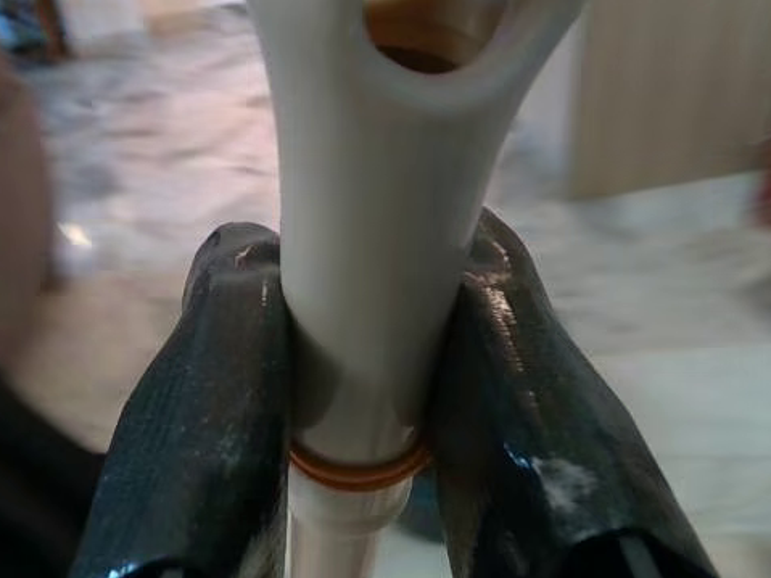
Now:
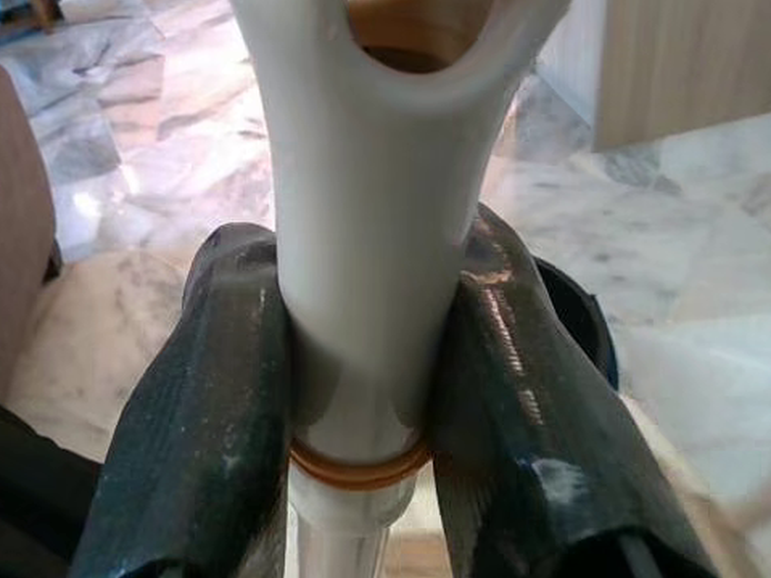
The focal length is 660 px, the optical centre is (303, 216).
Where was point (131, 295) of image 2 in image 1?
[128, 308]
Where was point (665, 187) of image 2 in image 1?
[627, 236]
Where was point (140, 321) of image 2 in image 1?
[137, 332]
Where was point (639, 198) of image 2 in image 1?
[603, 245]
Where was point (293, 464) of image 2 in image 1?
on the gripper
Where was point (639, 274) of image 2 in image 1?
[599, 310]
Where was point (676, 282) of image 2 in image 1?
[632, 318]
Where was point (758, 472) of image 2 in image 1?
[696, 485]
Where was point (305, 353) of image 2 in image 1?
on the gripper
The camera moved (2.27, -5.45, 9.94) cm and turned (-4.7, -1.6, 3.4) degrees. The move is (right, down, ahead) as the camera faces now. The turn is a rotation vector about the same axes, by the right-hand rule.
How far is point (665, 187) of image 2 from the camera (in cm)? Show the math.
Match in image 1: (627, 236)
Lens distortion: small
Without the rotation = (627, 236) rotated by (4.7, 1.6, -3.4) degrees = (650, 162)
Shift in y = 162 - 187 = -25 px
Pixels from centre = 162 - 216 = -54 px
Depth = (focal length · move down - pixels from centre · move ahead) / shift = (660 · (-5.45) - (-54) · 9.94) / (-25) = (-3597 - (-536.76)) / (-25) = -3060.24 / (-25) = 122.4 cm
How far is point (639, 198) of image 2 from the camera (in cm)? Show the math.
Match in image 1: (603, 245)
Lens distortion: small
Without the rotation = (603, 245) rotated by (4.7, 1.6, -3.4) degrees = (625, 172)
Shift in y = 172 - 198 = -26 px
Pixels from centre = 172 - 216 = -44 px
Depth = (focal length · move down - pixels from centre · move ahead) / shift = (660 · (-5.45) - (-44) · 9.94) / (-26) = (-3597 - (-437.36)) / (-26) = -3159.64 / (-26) = 121.5 cm
